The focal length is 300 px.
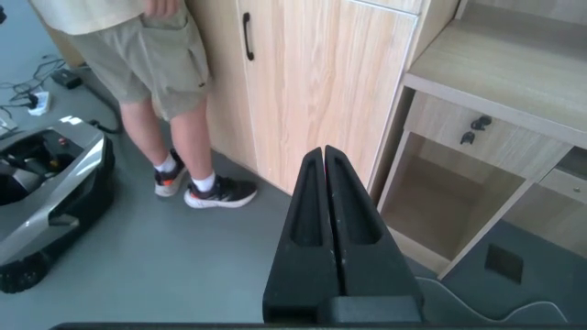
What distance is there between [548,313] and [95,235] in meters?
1.447

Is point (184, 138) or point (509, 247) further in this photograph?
point (509, 247)

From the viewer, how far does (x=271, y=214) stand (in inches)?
43.47

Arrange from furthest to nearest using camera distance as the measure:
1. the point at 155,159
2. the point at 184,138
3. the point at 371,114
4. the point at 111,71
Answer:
1. the point at 155,159
2. the point at 184,138
3. the point at 111,71
4. the point at 371,114

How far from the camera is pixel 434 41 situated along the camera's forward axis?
2.179 feet

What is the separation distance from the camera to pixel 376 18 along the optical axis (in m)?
0.554

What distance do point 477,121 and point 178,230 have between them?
0.935m

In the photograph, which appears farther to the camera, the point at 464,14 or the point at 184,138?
the point at 184,138

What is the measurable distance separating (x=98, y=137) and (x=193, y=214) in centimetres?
42.6

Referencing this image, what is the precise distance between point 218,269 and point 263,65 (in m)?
0.634

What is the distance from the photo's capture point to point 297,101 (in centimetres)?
79.0

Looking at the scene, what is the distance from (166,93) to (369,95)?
1.696 feet

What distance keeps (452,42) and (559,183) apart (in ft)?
1.139

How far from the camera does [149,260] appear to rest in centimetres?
100.4

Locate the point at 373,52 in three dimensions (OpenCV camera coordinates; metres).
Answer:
(0.152, -0.247, 0.598)

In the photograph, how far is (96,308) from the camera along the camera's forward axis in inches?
36.20

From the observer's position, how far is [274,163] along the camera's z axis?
103.0 centimetres

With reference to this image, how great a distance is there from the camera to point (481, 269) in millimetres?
1007

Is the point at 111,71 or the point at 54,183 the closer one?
the point at 111,71

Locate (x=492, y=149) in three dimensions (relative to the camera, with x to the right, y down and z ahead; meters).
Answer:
(0.381, -0.058, 0.602)

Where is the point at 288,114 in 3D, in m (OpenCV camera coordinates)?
(-0.020, -0.176, 0.838)

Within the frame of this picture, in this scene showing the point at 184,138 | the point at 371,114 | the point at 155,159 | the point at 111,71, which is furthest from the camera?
the point at 155,159

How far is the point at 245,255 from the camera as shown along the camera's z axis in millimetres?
1016
